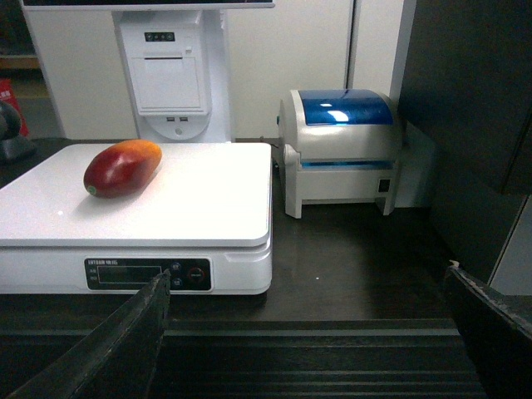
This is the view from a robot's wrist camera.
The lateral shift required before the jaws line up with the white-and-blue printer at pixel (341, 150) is 8 centimetres to the right.
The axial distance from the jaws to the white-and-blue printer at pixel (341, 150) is 38 centimetres.
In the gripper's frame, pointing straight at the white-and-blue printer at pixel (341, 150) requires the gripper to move down.
